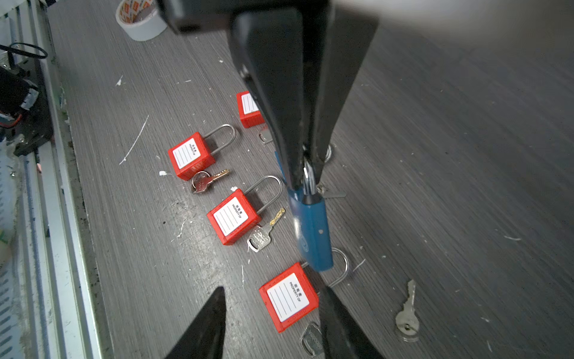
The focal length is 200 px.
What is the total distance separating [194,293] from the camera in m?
0.217

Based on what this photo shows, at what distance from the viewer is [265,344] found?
0.192 m

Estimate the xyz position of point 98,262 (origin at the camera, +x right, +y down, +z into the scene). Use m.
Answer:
(-0.219, 0.094, 0.248)

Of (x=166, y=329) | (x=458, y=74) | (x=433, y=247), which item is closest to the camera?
(x=433, y=247)

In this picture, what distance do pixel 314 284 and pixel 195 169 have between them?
18.2 centimetres

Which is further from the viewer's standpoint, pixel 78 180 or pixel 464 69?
pixel 78 180

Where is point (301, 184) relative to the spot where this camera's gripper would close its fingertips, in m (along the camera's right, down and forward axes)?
(0.015, -0.049, 0.016)

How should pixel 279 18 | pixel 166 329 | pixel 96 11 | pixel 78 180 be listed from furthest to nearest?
pixel 96 11 → pixel 78 180 → pixel 166 329 → pixel 279 18

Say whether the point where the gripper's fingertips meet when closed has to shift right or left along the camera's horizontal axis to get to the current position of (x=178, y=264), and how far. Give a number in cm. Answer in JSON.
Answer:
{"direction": "left", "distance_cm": 11.0}

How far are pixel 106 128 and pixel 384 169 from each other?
39.5 cm

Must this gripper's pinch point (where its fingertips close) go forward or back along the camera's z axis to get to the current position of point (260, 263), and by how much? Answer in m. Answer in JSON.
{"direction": "forward", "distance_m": 0.119}

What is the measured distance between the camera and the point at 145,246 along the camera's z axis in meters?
0.243

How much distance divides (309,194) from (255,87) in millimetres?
56

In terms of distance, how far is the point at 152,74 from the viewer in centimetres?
32.5

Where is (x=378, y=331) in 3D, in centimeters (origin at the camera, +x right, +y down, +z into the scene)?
(9.3, 12.6, 18.0)

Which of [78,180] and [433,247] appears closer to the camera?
[433,247]

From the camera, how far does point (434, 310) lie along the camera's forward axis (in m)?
0.178

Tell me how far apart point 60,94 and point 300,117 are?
1.601ft

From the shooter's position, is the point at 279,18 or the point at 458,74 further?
the point at 458,74

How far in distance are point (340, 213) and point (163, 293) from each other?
21.1 cm

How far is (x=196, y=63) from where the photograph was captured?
12.35 inches

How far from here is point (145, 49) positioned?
0.345 metres

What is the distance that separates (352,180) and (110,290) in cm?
30.5

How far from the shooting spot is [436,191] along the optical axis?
204mm

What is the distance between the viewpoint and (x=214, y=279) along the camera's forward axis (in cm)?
21.8

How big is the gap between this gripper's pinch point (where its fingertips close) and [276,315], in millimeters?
105

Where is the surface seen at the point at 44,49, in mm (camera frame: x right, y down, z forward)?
(-457, -245, 396)
